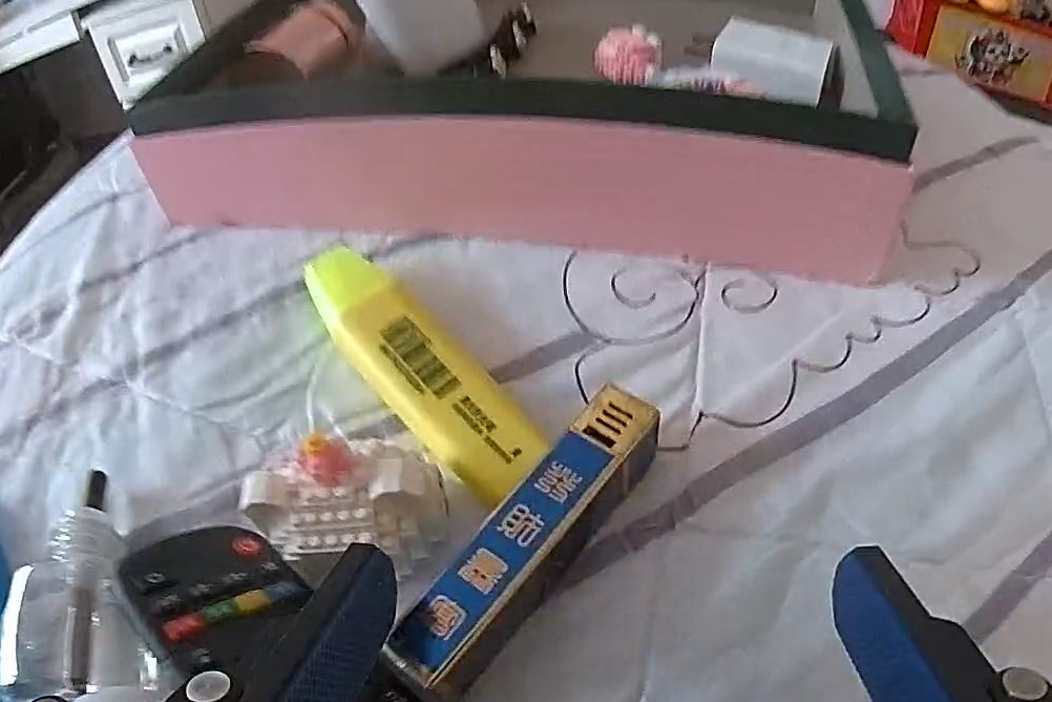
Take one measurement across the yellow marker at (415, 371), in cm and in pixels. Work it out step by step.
Real size ≈ 2.4 cm
Edge pixels: (384, 403), (450, 337)
Apparent size = √((450 - 384)² + (403 - 337)²) = 93 px
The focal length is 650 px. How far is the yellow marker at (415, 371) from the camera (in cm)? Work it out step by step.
Depth = focal length · real size / apparent size = 650 · 2.4 / 93 = 16.8 cm
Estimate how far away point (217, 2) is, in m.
0.751
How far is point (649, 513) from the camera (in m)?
0.150
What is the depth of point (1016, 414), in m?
0.162
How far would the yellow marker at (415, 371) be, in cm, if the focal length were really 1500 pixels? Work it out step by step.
Depth = focal length · real size / apparent size = 1500 · 2.4 / 93 = 38.7 cm
